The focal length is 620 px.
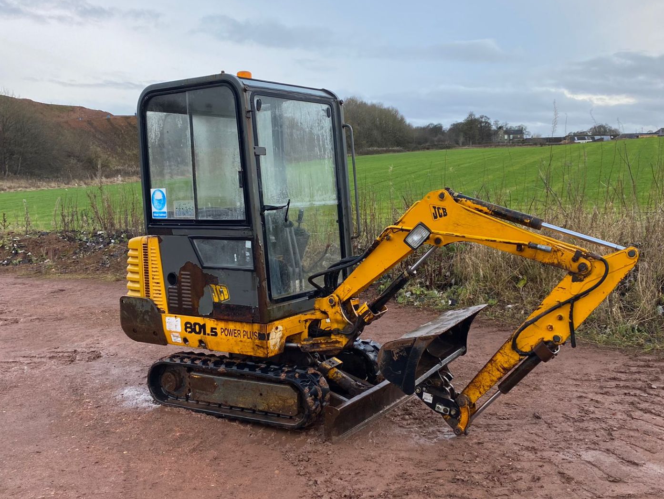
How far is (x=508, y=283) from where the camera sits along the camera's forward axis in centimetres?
855

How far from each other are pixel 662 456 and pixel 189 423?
3.62m

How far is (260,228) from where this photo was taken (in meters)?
4.70

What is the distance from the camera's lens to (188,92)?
4919 mm

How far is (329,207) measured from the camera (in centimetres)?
535

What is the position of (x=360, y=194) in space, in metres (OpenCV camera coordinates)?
(0.55, -1.07, 11.91)

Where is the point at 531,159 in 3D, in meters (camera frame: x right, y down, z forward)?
(6.82, -3.08, 20.65)

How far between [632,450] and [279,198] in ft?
10.4

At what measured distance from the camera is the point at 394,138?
161 feet

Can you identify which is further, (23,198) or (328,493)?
(23,198)

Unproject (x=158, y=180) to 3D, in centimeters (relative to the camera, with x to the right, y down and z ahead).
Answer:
(-147, -59, 530)

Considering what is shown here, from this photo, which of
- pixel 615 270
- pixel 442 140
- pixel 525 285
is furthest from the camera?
pixel 442 140

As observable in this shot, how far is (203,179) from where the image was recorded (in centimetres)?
498

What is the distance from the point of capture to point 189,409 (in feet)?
17.8

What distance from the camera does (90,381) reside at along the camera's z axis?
652 cm

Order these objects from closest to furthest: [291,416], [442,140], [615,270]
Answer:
1. [615,270]
2. [291,416]
3. [442,140]

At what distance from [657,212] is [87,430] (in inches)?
282

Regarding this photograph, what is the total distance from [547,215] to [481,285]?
5.36 feet

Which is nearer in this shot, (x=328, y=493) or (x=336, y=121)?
(x=328, y=493)

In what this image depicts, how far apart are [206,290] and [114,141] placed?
79921mm

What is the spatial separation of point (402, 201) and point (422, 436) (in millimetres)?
7489

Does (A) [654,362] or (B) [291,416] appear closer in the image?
(B) [291,416]

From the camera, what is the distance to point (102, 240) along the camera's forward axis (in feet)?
47.0
